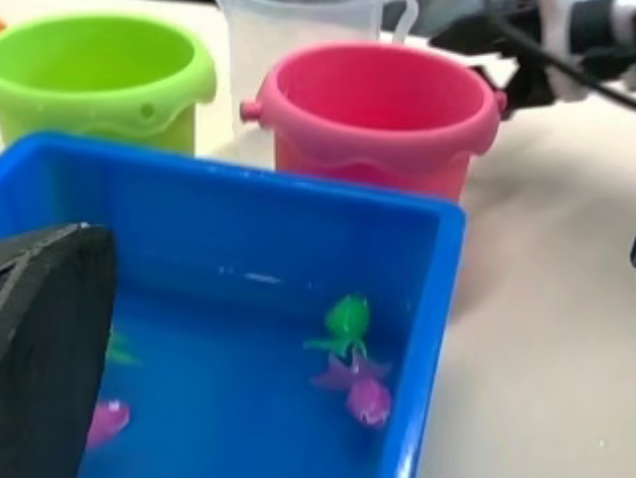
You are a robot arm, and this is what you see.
<question>What distance is there between pixel x=379, y=94 and pixel x=88, y=177, in meters? A rough figure will do.</question>
<answer>~0.16 m</answer>
<question>In this image, which is closer: pixel x=520, y=475 or pixel x=88, y=177?</question>
<answer>Pretty sure it's pixel x=520, y=475.</answer>
<question>Hey, which is nearer the camera, pixel x=316, y=314 or pixel x=379, y=94?</question>
<answer>Closer: pixel x=316, y=314</answer>
<question>How far apart, point to point, are pixel x=411, y=449 and pixel x=520, y=475, in meters? A rough figure will do.</question>
<answer>0.10 m or so.</answer>
<question>Can you estimate how far pixel x=74, y=155 is from pixel x=86, y=237, in meters? A rough figure will do.</question>
<answer>About 0.28 m apart.</answer>
<question>Which sits in front relative to the camera, pixel x=86, y=237 or pixel x=411, y=449?</question>
<answer>Pixel x=86, y=237 sits closer.</answer>
<question>Camera-to-pixel x=74, y=155 range, in meters? A rough figure will do.</question>
<answer>I'd estimate 0.35 m.</answer>
